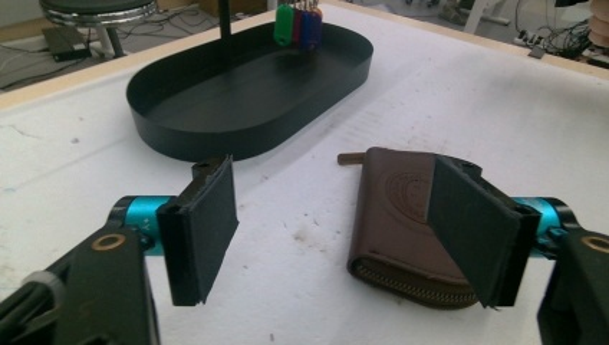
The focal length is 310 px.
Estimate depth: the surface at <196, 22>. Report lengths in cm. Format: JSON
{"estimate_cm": 223.9}

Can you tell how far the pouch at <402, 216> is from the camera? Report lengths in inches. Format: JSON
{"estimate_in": 7.3}

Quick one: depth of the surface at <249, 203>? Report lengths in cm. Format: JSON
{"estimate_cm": 22.0}

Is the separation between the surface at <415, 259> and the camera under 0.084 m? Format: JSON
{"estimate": false}

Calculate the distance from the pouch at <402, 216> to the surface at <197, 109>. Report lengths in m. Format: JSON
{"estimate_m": 0.218}

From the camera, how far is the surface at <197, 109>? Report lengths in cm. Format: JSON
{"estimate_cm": 30.3}

